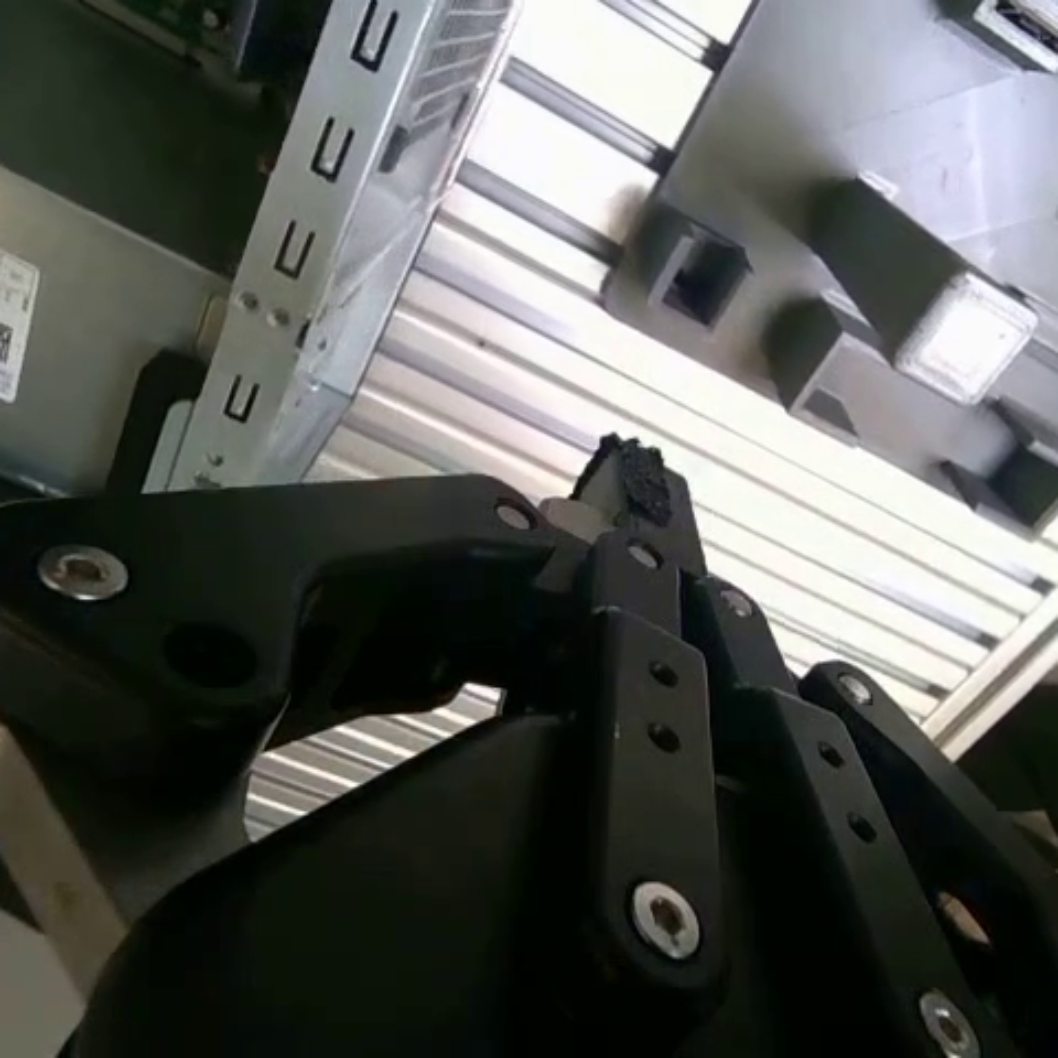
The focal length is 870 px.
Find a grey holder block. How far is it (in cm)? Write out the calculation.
Position in the image: (1041, 474)
Edges: (982, 513), (1051, 430)
Size in pixels = √((1051 − 982)² + (513 − 430)²) = 108 px
Actual size ≈ 4.2 cm
Distance = focal length × actual size ÷ size in pixels = 870 × 4.2 ÷ 108 = 33.8 cm
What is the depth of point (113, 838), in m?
0.06
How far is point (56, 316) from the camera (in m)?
0.20
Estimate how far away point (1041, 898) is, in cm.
8.7
